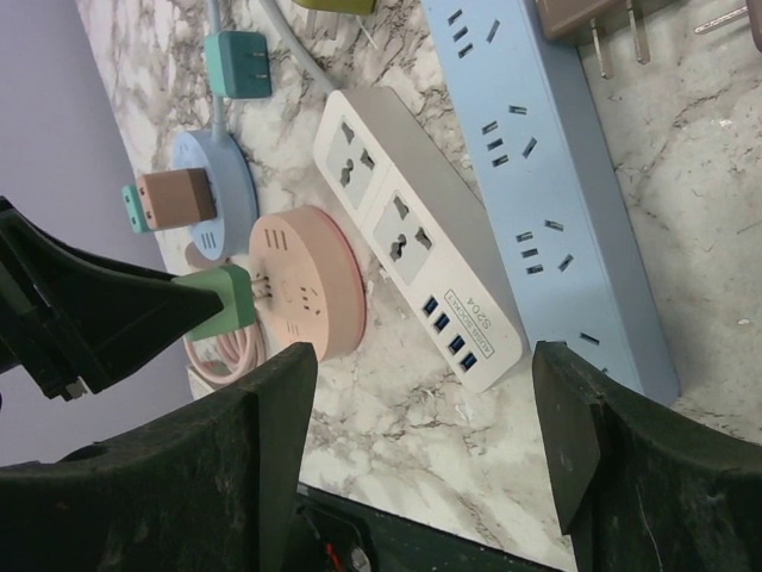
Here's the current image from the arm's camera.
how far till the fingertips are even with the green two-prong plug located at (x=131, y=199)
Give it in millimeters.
~243 millimeters.

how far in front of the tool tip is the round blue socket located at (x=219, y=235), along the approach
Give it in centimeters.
~22.0 centimeters.

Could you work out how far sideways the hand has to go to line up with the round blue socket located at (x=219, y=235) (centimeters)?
Left by 17.6 centimeters.

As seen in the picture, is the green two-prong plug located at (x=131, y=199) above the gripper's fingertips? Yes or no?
Yes.

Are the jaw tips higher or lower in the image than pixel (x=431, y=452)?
Higher.

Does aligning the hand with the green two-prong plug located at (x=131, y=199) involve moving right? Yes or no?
No.

